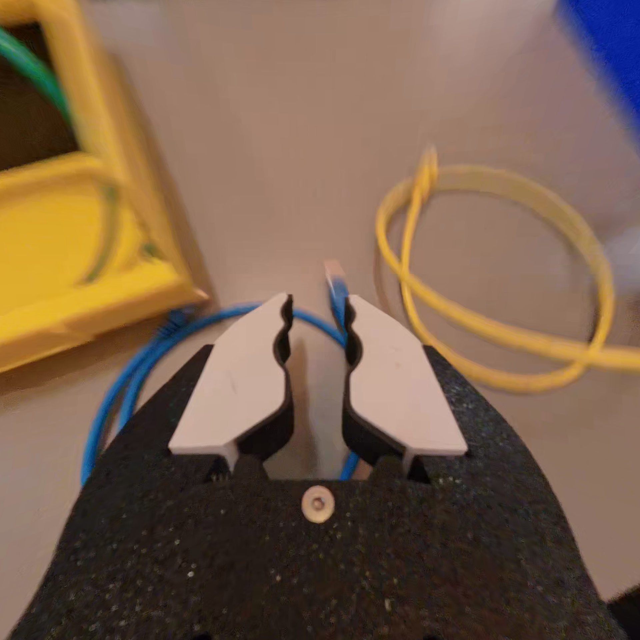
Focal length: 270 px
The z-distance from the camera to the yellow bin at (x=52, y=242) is 188 millimeters.
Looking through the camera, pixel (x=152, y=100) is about 234 millimeters away.
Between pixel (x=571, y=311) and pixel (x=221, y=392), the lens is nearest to pixel (x=221, y=392).
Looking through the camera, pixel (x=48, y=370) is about 166 millimeters away.
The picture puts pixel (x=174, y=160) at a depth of 218 millimeters.
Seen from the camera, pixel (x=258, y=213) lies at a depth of 210 millimeters.
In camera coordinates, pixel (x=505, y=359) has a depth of 191 millimeters.
